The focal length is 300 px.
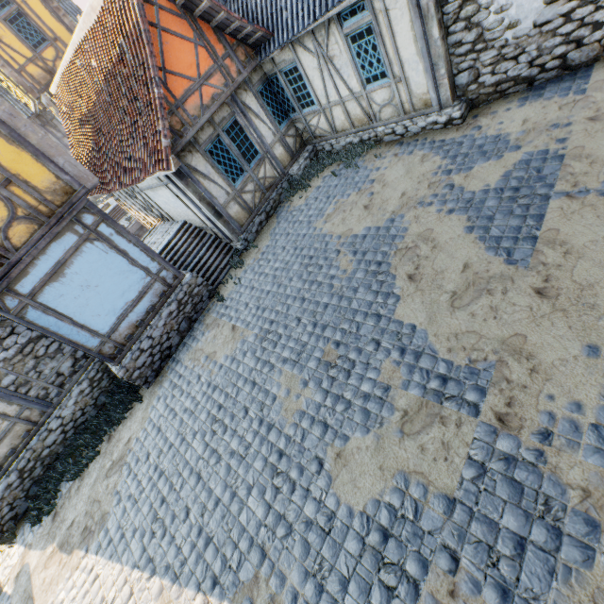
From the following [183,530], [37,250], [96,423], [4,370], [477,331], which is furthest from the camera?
[96,423]

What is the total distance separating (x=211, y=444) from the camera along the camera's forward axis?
20.1ft

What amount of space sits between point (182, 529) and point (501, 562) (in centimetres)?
496

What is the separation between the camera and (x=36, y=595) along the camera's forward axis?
6.34m

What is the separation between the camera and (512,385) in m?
4.01

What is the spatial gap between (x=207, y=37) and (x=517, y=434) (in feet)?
33.7

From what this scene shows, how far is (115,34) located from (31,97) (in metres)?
12.5

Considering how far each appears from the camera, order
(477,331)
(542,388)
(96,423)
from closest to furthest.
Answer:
(542,388), (477,331), (96,423)

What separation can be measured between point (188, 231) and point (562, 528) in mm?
10721

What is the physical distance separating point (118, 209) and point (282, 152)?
18344 mm

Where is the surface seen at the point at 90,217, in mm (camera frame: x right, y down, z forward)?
(-4927, -1964, 7023)

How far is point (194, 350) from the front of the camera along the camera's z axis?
8.26 metres

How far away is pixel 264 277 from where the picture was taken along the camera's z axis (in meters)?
8.45

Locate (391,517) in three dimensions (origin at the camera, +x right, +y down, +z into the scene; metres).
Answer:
(1.15, 2.79, 3.90)

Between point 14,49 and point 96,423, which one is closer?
point 96,423

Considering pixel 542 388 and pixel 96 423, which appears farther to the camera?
pixel 96 423

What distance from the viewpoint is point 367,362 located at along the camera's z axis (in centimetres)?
531

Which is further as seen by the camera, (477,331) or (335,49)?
(335,49)

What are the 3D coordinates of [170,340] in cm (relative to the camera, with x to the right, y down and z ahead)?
(-374, 109, 858)

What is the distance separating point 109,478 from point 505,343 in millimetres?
8770

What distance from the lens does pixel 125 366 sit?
310 inches

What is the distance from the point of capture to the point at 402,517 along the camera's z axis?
384 centimetres

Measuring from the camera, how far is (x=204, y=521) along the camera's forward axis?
526 cm
